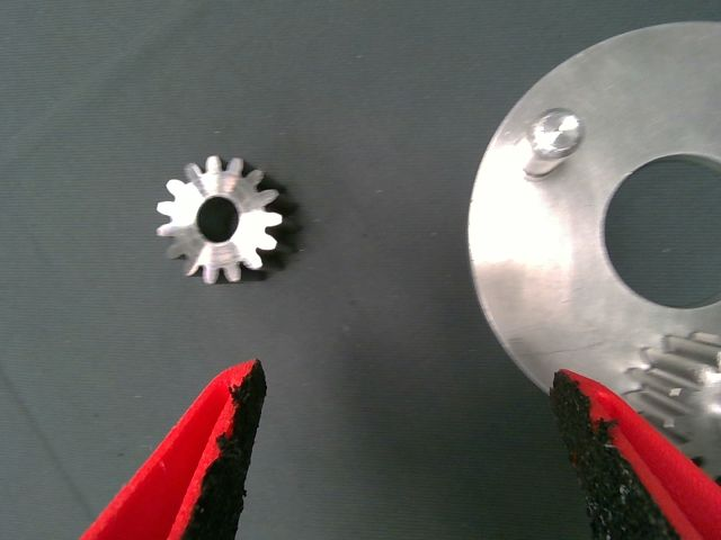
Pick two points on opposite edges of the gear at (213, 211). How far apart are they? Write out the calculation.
Actual span ~ 3.6 cm
Edges: (187, 182), (261, 266)
Apparent span = sqrt((261 - 187)**2 + (266 - 182)**2) = 112 px
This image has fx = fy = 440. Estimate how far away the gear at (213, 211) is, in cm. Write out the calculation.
Distance from the camera = focal length * actual span / apparent span = 440 * 3.6 / 112 = 14.1 cm
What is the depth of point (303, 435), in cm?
15.8
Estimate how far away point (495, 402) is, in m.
0.15
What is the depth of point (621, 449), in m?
0.07
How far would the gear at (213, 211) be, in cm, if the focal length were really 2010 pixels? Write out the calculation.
Distance from the camera = focal length * actual span / apparent span = 2010 * 3.6 / 112 = 64.6 cm
